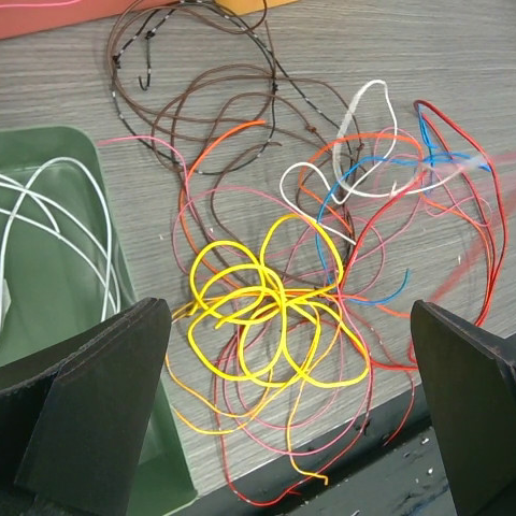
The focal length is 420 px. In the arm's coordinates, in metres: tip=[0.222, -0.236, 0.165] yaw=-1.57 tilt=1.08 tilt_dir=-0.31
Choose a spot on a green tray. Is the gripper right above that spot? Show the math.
Green tray: pixel (55, 290)
Spot straight below the gripper: (180, 311)
Offset right in the picture ≈ -0.072 m
Offset up in the picture ≈ 0.012 m
Picture right, in the arm's axes = (cos(yaw), sin(yaw)) = (cos(-1.57), sin(-1.57)) = (0.001, -1.000)
Picture up, in the arm's axes = (-sin(yaw), cos(yaw)) = (1.000, 0.001)
Move = offset right · picture right + offset up · picture up = -0.072 · (0.001, -1.000) + 0.012 · (1.000, 0.001) = (0.012, 0.072) m
Target = tip + move = (0.222, -0.236) + (0.012, 0.072) = (0.234, -0.164) m
Distance to move = √(0.012² + 0.072²) = 0.073 m
Lined up (within 0.02 m)? 0.073 ≥ 0.02, so no
